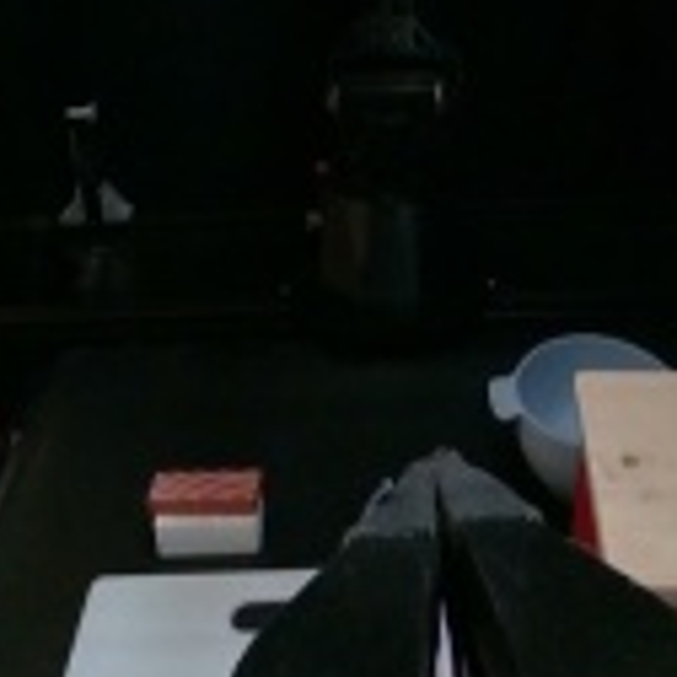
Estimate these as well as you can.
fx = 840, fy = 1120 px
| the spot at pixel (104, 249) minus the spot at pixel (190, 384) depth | 17 centimetres |
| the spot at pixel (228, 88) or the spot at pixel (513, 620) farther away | The spot at pixel (228, 88) |
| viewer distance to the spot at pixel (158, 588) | 56 centimetres |
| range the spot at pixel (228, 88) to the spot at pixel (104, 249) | 18 centimetres |
